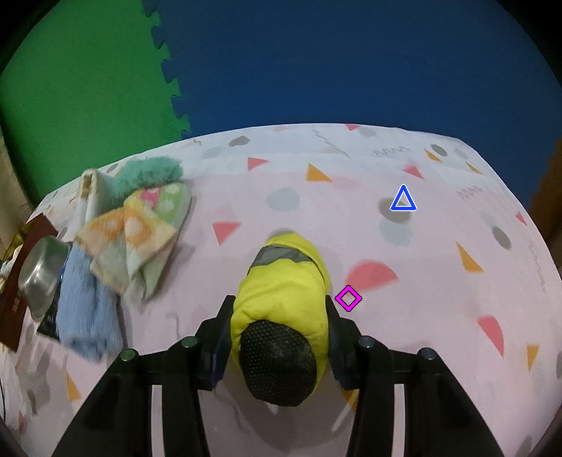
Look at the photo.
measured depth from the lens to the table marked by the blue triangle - 7.1 inches
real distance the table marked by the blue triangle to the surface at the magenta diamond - 4.9 inches
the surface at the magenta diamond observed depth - 4.9 inches
